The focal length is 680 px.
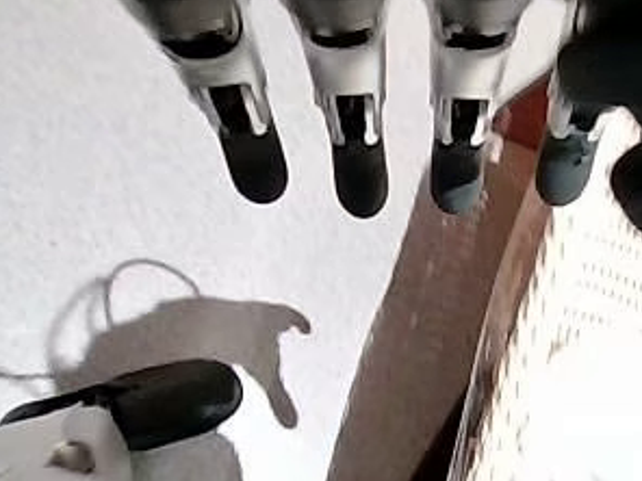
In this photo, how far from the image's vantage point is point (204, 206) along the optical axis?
65.4 cm

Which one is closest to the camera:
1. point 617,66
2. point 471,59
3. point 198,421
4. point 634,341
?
point 617,66

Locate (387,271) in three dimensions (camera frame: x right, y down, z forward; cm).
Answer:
(6.5, 3.1, 67.2)

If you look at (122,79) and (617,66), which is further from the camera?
(122,79)

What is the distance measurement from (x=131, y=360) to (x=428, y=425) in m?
0.282

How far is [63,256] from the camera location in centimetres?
63.2

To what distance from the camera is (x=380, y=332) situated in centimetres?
62.4

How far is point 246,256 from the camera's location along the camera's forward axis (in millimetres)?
653

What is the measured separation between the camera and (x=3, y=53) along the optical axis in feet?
2.146

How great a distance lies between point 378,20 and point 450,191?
6.4cm

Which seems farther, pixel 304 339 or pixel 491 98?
pixel 304 339

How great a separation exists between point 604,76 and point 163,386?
533 mm

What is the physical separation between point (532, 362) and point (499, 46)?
0.713 ft

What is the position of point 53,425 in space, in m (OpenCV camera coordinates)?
(-0.125, 0.087, 0.317)

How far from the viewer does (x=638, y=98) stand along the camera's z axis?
0.063m

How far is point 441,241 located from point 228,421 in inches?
10.31

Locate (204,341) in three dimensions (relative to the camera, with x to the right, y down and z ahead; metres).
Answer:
(-0.108, 0.094, 0.636)

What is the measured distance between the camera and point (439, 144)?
0.177m

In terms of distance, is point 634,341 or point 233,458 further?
point 233,458

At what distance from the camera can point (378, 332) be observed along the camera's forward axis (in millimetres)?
624

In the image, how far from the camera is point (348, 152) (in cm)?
17.9

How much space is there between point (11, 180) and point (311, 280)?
0.893 feet

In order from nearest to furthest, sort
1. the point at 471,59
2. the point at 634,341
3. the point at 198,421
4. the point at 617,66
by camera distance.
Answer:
the point at 617,66 < the point at 471,59 < the point at 634,341 < the point at 198,421
